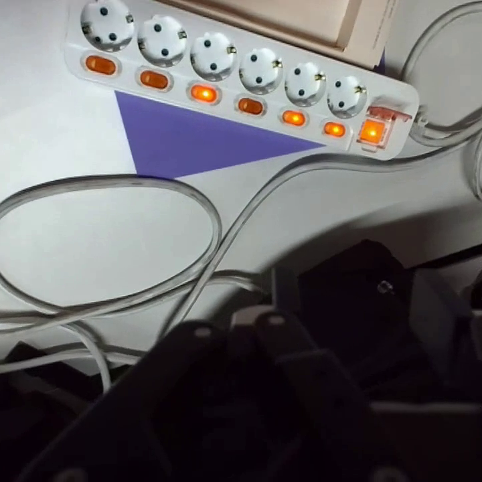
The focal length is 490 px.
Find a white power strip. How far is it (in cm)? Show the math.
Location: (173, 57)
Edges: (67, 26), (411, 124)
Span in the image = sqrt((411 - 67)^2 + (124 - 26)^2) = 358 px
True span ≈ 31.0 cm
Distance = focal length * true span / span in the image = 490 * 31.0 / 358 = 42.4 cm
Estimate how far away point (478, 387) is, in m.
0.107
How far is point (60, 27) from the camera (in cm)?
40.5
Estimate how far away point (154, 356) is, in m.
0.109
